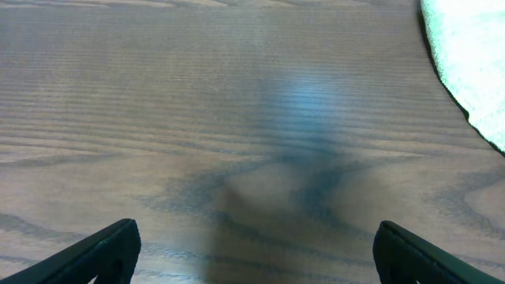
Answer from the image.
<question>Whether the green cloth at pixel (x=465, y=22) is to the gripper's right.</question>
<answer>yes</answer>
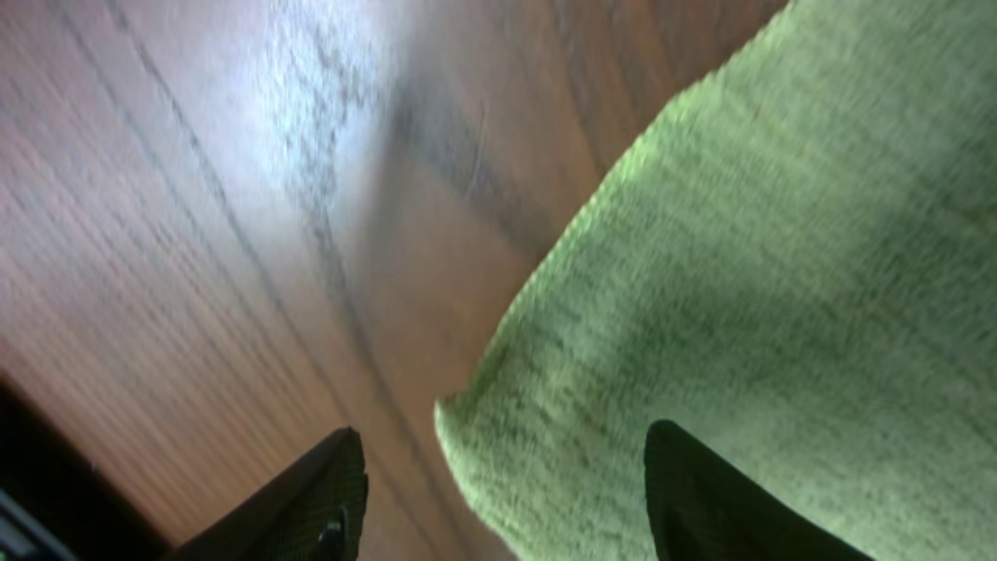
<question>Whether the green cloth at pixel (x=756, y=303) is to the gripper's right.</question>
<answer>yes</answer>
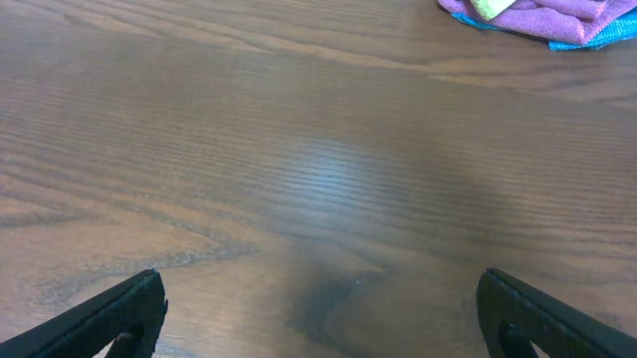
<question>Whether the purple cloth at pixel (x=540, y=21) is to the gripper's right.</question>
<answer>yes</answer>
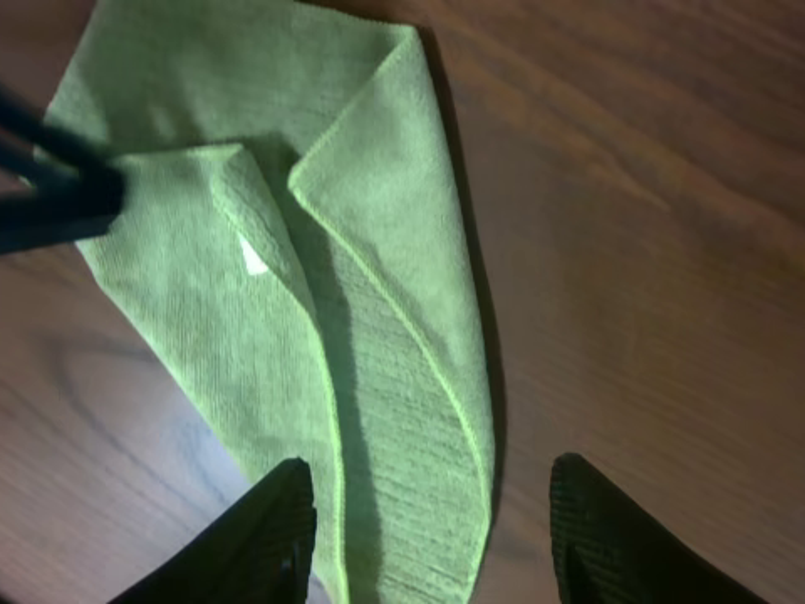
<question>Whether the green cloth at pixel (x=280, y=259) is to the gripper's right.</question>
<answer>no</answer>
